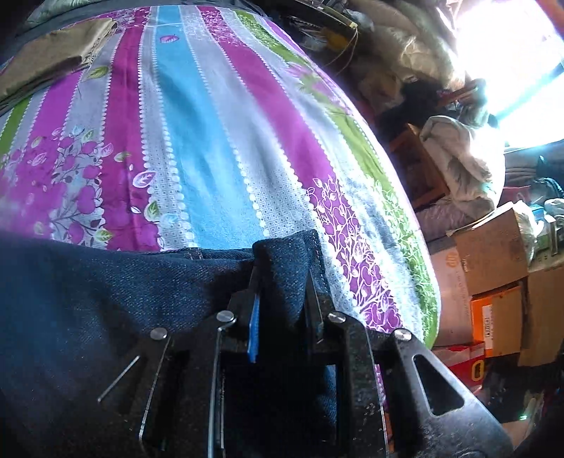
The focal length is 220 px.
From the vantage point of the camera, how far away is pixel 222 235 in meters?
0.167

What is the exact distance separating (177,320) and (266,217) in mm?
114

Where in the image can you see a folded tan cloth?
(53, 60)

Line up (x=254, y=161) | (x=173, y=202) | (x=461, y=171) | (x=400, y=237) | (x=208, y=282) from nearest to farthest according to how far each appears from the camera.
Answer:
(x=208, y=282)
(x=173, y=202)
(x=254, y=161)
(x=400, y=237)
(x=461, y=171)

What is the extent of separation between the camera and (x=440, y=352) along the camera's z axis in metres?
0.561

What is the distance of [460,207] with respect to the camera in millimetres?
643

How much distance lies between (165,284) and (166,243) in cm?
4.3

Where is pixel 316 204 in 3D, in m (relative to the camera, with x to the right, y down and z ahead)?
(0.038, -0.021, 0.221)

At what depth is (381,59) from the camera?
31.28 inches

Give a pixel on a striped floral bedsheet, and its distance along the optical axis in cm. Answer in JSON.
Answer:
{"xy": [197, 148], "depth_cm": 18.5}

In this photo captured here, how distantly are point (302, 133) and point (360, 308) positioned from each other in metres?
0.215

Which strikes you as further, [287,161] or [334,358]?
[287,161]

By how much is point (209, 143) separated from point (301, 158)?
0.102 meters

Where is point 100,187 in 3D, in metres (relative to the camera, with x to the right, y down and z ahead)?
(-0.145, -0.030, 0.129)

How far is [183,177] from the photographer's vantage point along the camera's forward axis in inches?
6.62

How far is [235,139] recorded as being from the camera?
209mm

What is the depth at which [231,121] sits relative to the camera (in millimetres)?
216

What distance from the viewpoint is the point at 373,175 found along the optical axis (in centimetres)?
29.1

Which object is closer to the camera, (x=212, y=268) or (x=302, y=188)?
(x=212, y=268)
